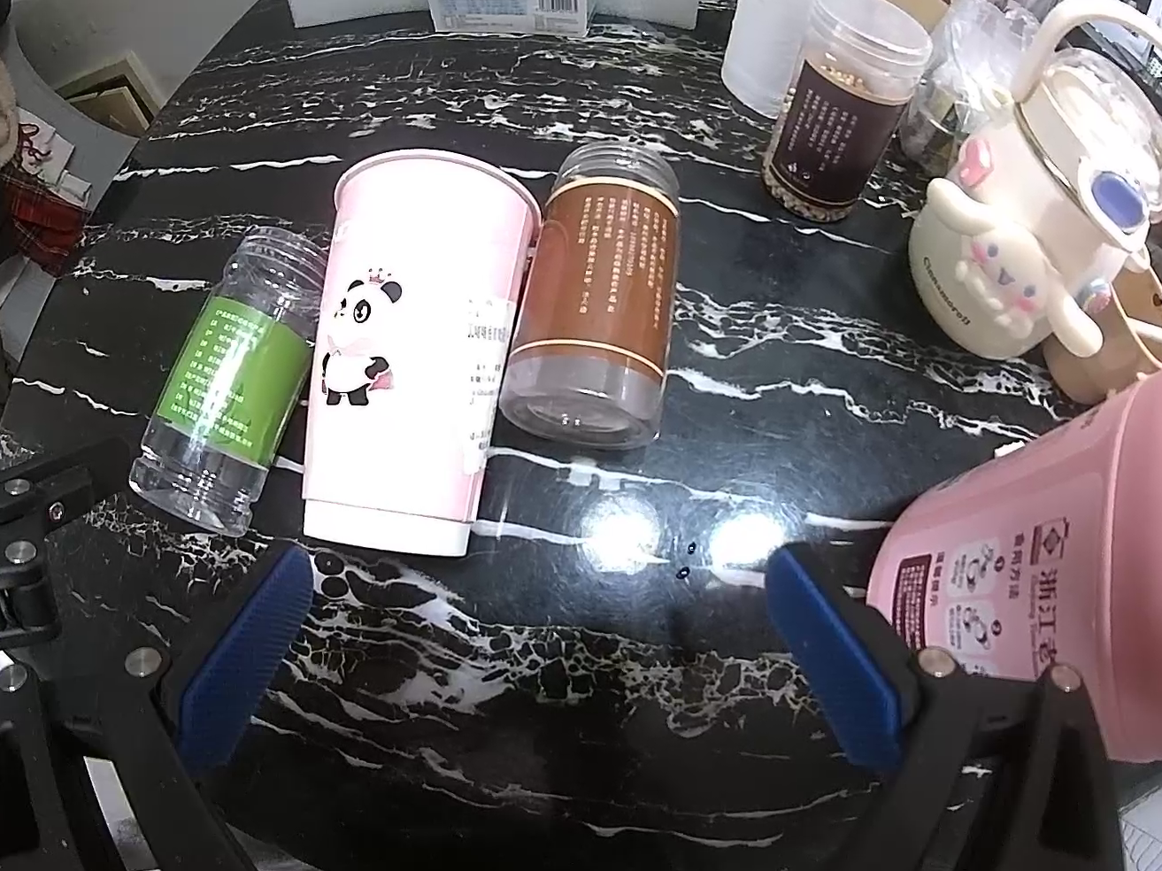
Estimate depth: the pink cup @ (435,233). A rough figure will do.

7 inches.

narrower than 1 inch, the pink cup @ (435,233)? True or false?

False.

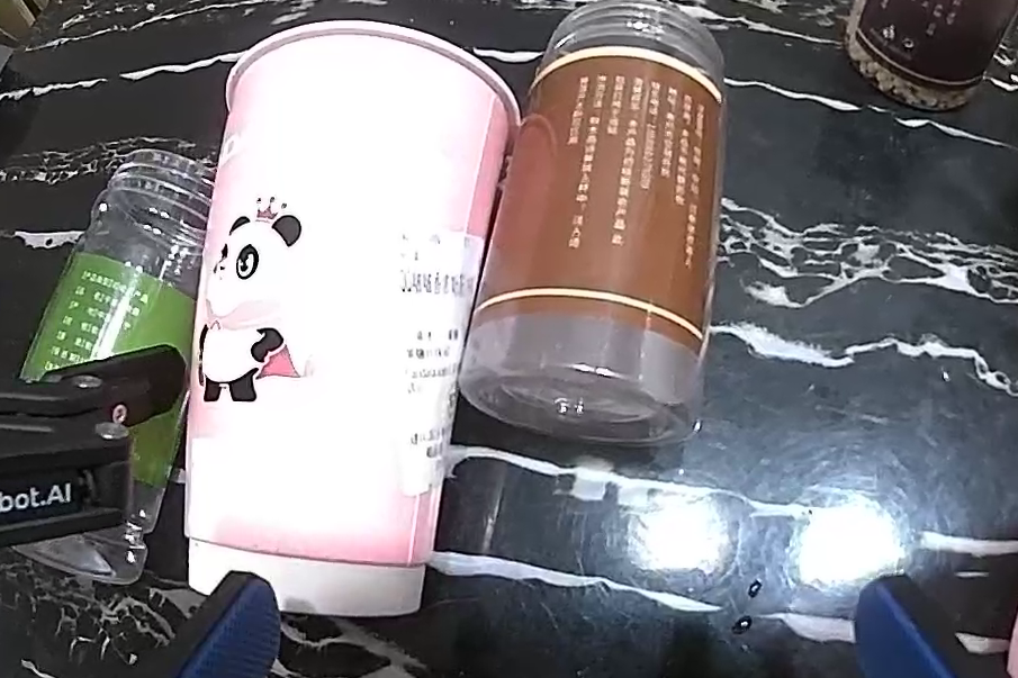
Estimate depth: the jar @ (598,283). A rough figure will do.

6 inches.

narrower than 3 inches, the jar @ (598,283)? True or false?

True.

